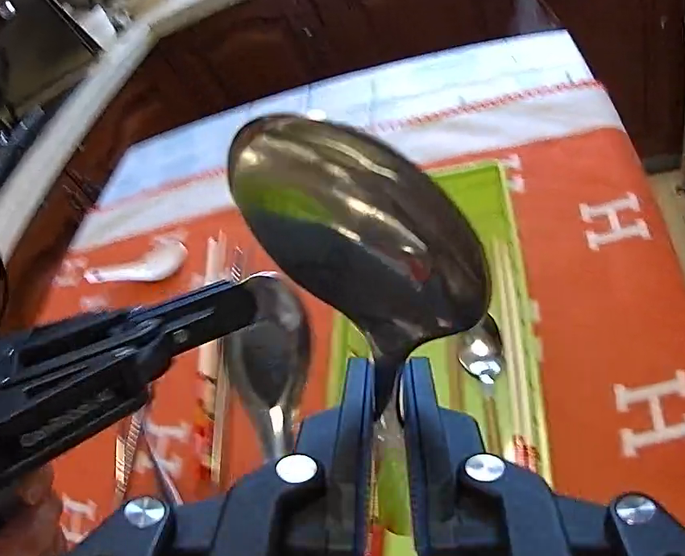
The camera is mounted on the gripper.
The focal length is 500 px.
point (636, 61) z-depth (centimeters) ... 82.5
greater camera distance (point (236, 80), point (288, 386)) ... point (236, 80)
range to point (653, 111) (centimeters) ... 90.7
3D distance between point (485, 465) and point (636, 61) (centimeters) ... 106.4
measured distance point (236, 80) to point (288, 386) (centimeters) ... 94.3
range to point (16, 55) (centimeters) ... 87.2
point (485, 465) vs point (667, 500) closest ... point (485, 465)
